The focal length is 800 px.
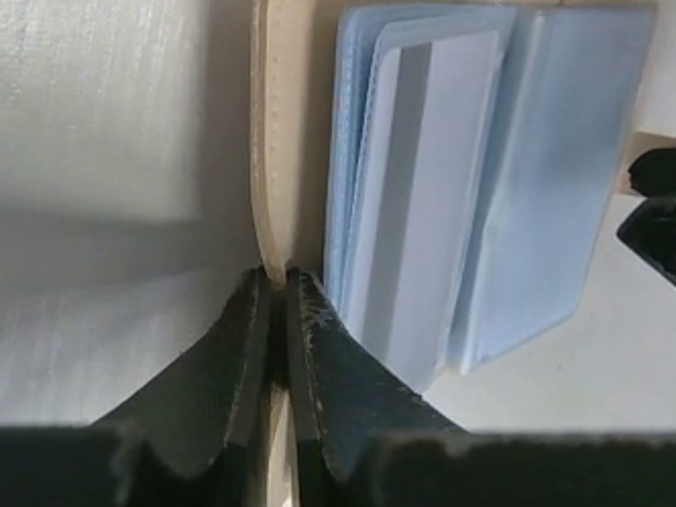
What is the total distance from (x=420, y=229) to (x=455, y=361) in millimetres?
53

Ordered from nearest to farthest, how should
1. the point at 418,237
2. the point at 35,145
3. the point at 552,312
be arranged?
the point at 35,145 → the point at 418,237 → the point at 552,312

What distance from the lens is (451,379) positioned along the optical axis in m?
0.23

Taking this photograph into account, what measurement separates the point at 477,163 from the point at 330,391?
102mm

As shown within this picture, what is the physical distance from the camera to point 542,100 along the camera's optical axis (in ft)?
0.62

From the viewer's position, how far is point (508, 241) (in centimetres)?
20.1

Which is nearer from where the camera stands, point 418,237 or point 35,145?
point 35,145

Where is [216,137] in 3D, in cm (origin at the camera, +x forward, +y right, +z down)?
(13.9, -2.1, -2.0)

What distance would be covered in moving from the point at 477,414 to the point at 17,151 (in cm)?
17.6

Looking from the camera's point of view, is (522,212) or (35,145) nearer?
(35,145)

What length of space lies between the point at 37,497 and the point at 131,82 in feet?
0.33

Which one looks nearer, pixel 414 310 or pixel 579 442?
pixel 579 442

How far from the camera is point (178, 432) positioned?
0.08m

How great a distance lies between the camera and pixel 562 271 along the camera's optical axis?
233 mm

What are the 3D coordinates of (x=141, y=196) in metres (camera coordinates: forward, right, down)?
(0.132, -0.033, -0.010)

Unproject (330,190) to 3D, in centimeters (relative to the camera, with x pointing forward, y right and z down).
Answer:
(14.4, -0.1, -1.2)

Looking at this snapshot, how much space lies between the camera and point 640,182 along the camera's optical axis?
0.22 meters

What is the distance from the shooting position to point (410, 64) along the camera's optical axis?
144mm

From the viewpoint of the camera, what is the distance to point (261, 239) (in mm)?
143

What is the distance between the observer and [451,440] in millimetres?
34

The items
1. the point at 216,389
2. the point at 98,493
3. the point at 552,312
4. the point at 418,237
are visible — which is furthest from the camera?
the point at 552,312

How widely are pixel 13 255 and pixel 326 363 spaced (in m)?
0.05

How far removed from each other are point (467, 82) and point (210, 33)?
5.9cm
